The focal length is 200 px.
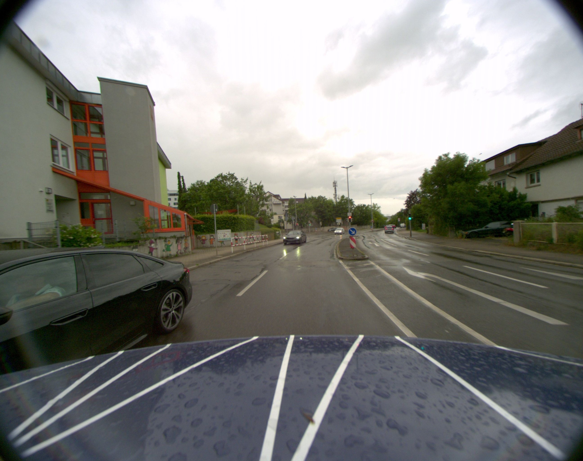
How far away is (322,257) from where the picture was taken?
11.6 metres

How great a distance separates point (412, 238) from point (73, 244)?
27.8 metres

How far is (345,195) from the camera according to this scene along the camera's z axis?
78.0m

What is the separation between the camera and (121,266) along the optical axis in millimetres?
2767

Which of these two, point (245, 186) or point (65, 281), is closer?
point (65, 281)

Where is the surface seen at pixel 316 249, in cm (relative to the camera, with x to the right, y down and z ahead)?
(185, 127, 1571)

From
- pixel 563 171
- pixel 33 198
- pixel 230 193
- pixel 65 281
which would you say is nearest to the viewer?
pixel 65 281

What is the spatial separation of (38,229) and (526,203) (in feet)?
109

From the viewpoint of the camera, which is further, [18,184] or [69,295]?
[18,184]

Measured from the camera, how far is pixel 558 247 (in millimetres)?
9977

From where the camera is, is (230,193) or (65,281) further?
(230,193)

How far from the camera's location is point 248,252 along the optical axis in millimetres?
14865

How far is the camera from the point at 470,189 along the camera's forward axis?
20.4 meters

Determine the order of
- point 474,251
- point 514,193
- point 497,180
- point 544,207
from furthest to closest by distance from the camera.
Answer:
point 497,180 → point 514,193 → point 544,207 → point 474,251

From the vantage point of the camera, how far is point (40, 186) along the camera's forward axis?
34.4 feet

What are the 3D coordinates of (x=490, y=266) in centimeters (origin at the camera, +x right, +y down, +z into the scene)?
(756, 130, 782)

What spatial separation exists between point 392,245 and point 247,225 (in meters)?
15.4

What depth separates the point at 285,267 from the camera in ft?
29.9

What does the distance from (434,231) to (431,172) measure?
9581 mm

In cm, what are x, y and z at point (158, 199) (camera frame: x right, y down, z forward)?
(-1048, -259, 1604)

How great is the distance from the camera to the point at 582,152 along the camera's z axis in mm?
14144

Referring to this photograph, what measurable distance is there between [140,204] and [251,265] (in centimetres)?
1041

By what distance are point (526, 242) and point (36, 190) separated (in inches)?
1043
